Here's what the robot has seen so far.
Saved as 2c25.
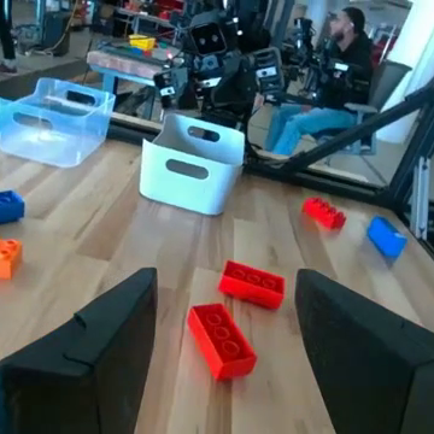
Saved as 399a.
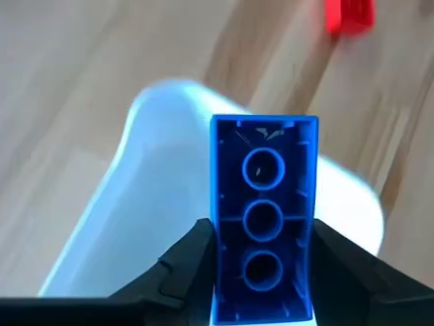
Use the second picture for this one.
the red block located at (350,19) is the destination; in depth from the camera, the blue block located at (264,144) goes farther
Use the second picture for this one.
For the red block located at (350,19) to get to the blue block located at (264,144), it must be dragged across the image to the left.
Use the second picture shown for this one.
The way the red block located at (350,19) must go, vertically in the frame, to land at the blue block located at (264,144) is down.
